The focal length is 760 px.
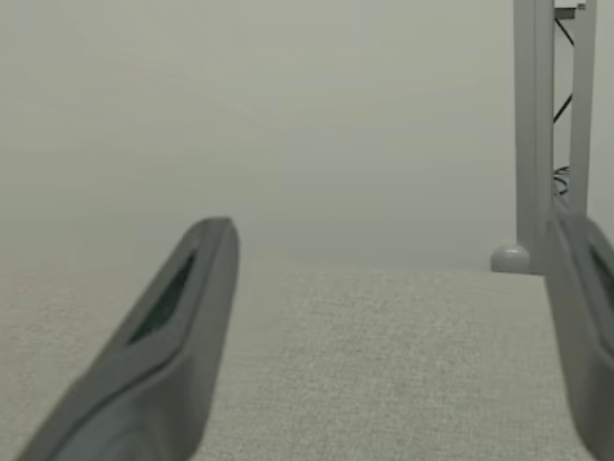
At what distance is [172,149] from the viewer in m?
0.787

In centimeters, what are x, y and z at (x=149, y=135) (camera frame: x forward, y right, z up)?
(78.8, -15.9, 9.7)

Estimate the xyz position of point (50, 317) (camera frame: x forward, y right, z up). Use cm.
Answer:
(45.9, -14.4, -4.7)

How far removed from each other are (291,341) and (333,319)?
0.028 m

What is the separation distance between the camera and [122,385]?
84 millimetres

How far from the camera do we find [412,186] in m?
0.724

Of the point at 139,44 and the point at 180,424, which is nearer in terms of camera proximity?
the point at 180,424

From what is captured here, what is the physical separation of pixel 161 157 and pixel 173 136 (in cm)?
2.8

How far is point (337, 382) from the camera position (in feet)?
1.204

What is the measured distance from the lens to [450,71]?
2.164ft

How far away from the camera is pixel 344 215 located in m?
0.762

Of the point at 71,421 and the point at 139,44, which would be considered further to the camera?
the point at 139,44

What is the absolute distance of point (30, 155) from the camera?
2.780 feet

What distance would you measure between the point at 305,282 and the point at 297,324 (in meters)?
0.053

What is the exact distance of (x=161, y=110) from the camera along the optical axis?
770 millimetres

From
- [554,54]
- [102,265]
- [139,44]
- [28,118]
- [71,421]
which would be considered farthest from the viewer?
[28,118]

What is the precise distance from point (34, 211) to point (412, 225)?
0.424m

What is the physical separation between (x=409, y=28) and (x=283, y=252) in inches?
10.73

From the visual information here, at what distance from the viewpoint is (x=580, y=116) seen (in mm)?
653

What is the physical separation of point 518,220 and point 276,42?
28.0 cm

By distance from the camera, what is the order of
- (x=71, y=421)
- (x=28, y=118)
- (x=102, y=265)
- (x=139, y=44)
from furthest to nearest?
(x=28, y=118), (x=139, y=44), (x=102, y=265), (x=71, y=421)

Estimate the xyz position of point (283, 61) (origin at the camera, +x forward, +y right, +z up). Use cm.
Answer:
(70.3, -2.2, 15.7)
